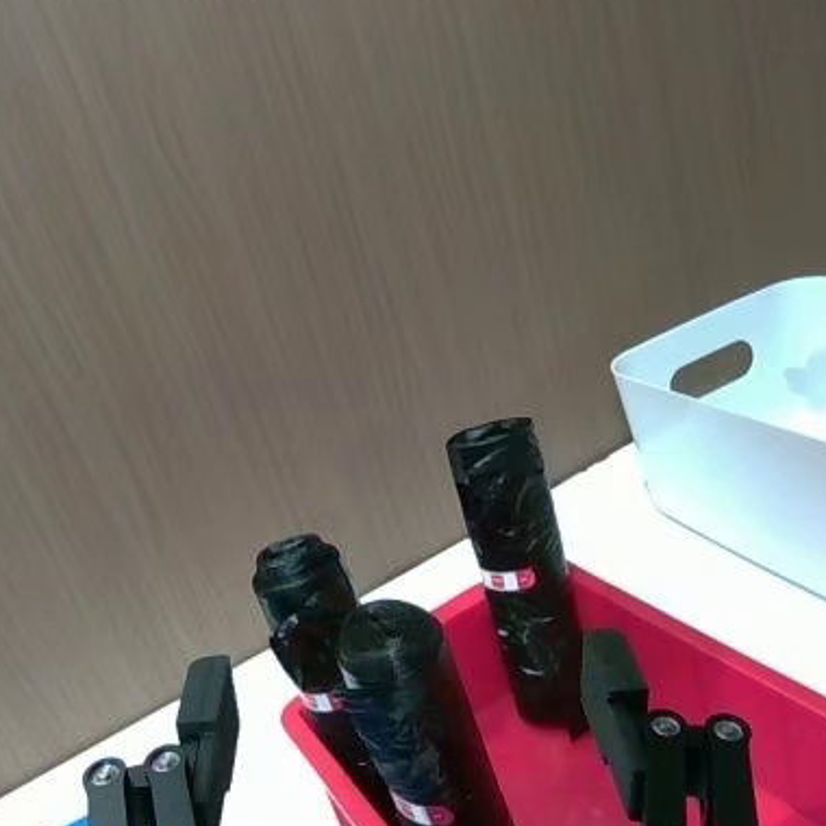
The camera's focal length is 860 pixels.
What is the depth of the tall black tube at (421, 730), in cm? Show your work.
Actual span ≈ 4.0 cm
Edge pixels: (371, 749), (471, 713)
Span in the image = sqrt((471 - 371)^2 + (749 - 713)^2) = 106 px
Distance from the camera = focal length * actual span / span in the image = 860 * 4.0 / 106 = 32.5 cm
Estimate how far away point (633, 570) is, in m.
0.57
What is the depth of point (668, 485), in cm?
58.3
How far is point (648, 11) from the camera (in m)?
0.65
